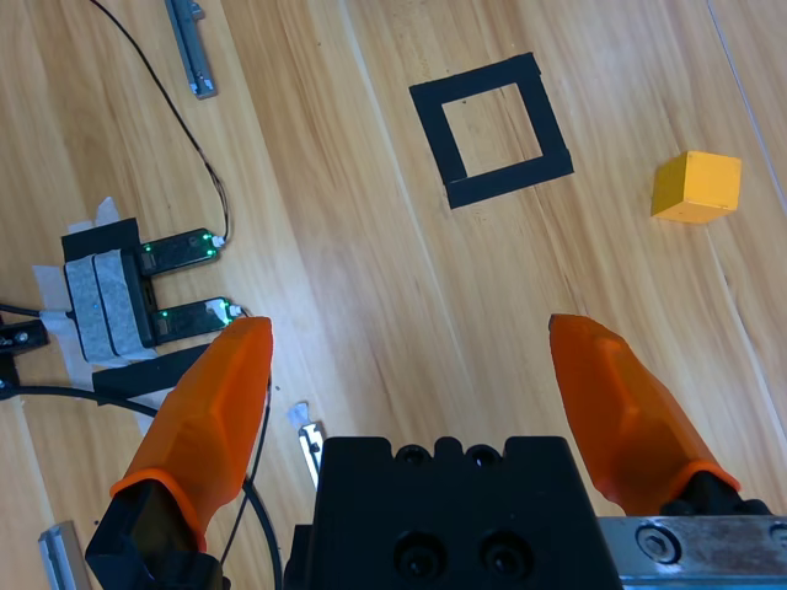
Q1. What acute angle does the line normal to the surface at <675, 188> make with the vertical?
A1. approximately 90 degrees

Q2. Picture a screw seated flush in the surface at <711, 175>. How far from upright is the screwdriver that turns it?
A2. approximately 1 degree

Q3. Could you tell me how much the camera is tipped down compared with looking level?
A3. approximately 84 degrees

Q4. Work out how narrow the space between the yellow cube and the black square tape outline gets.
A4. approximately 6.3 cm

